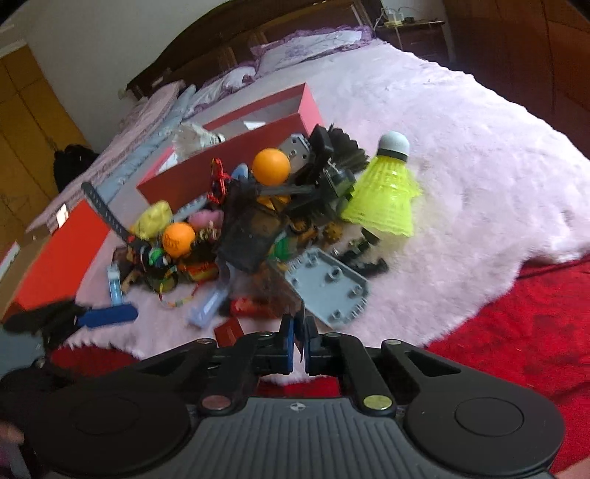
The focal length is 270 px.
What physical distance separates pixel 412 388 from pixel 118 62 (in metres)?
2.744

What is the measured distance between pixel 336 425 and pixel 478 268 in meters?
0.178

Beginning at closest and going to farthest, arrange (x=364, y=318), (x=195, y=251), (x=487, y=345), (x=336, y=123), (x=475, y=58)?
(x=487, y=345) → (x=364, y=318) → (x=195, y=251) → (x=336, y=123) → (x=475, y=58)

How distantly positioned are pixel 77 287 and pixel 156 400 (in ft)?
1.964

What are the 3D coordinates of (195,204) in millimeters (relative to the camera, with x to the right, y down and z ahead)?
(-122, -63, 310)

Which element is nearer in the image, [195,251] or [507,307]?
[507,307]

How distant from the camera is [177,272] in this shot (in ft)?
1.013

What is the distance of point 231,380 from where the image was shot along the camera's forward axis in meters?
0.065

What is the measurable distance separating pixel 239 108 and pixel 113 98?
2.412 m

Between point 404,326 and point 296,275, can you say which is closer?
point 404,326

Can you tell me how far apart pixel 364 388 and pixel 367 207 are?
0.165m

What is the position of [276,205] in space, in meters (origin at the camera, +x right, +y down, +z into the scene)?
(-0.019, -0.047, 0.250)

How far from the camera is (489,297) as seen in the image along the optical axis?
0.154 meters

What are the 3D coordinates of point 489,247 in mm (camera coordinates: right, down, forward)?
(150, -7, 178)

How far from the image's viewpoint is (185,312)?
0.889ft

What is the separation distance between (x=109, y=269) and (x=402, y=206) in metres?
0.387

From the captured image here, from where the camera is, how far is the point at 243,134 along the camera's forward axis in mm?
293

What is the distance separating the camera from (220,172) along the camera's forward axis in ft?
0.942

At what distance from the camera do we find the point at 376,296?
19.7 cm

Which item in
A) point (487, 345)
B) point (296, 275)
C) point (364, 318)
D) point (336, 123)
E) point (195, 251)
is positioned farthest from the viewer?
point (336, 123)

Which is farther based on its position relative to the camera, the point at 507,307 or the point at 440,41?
the point at 440,41

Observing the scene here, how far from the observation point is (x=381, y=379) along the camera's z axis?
0.065m

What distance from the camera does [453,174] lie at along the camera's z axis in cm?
24.6
